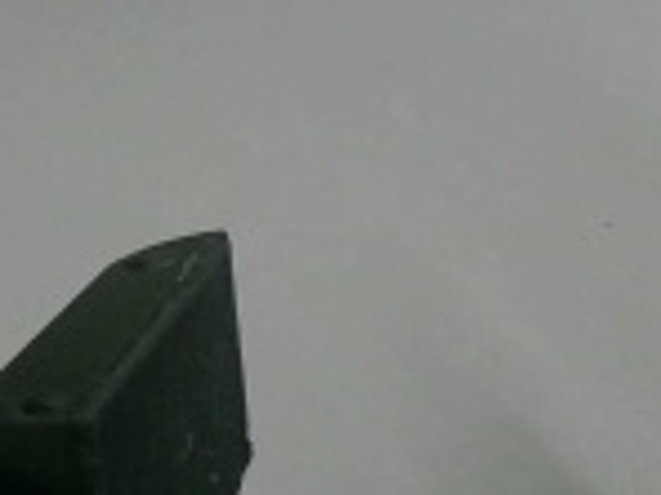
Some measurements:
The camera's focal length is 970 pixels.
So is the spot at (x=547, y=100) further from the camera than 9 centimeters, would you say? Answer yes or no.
Yes
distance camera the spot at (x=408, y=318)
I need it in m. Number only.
0.166
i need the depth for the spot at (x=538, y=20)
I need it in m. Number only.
0.205
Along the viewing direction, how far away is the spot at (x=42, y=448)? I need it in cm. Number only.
7.4
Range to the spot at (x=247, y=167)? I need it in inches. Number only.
7.5
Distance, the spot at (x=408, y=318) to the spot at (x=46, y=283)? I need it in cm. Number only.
6.4
